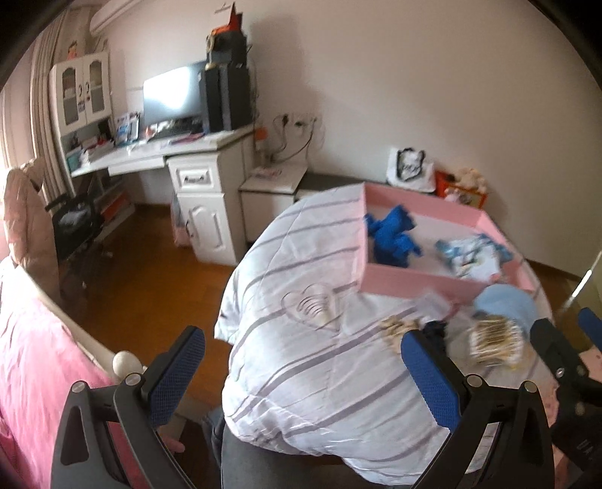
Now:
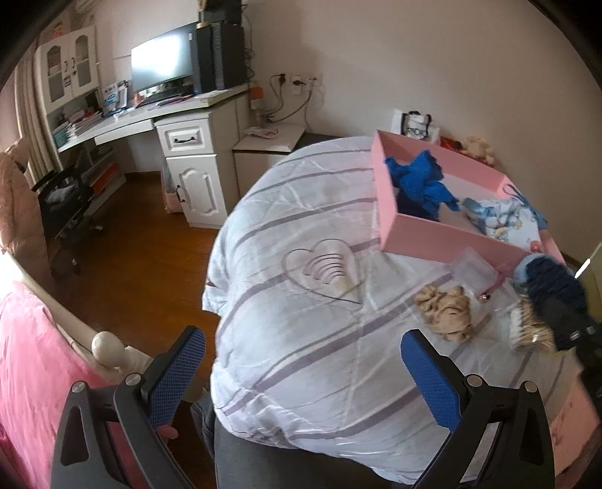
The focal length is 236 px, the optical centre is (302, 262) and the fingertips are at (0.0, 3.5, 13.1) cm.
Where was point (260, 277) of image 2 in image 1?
[265, 311]
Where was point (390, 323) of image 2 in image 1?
[360, 345]
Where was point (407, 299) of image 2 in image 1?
[375, 327]
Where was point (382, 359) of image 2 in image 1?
[351, 370]
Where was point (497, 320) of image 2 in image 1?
[451, 343]
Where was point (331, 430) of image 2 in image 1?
[314, 422]
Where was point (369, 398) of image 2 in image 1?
[342, 397]
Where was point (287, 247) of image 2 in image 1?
[285, 289]
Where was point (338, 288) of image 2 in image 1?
[321, 320]
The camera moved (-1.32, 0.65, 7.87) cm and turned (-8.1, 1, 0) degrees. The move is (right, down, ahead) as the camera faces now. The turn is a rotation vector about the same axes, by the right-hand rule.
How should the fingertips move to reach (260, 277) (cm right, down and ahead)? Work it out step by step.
In image 1: (265, 311)
Lens distortion: small
Corrected for the turn = (265, 311) rotated by (8.1, -1, 0) degrees = (262, 277)
Shift in x = 262 − 260 = 2 px, too small to triangulate
Depth ≈ 20.9 cm
Right of the camera = (x − centre x) × depth ÷ focal length = (260 − 302) × 20.9 ÷ 236 = -3.7 cm
Down from the camera = (y − centre y) × depth ÷ focal length = (277 − 262) × 20.9 ÷ 236 = 1.3 cm
Offset = (right, down, depth) − fingertips = (-3.7, 1.3, 20.9) − (0.0, 3.5, 13.1) = (-3.7, -2.2, 7.8) cm
Between the fingers? no
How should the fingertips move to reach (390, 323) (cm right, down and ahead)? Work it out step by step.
In image 1: (360, 345)
Lens distortion: too large to triangulate
Depth ≈ 18.2 cm
Right of the camera ≈ 7.3 cm
Down from the camera ≈ 5.0 cm
Offset = (right, down, depth) − fingertips = (7.3, 5.0, 18.2) − (0.0, 3.5, 13.1) = (7.3, 1.5, 5.1) cm
Between the fingers? no
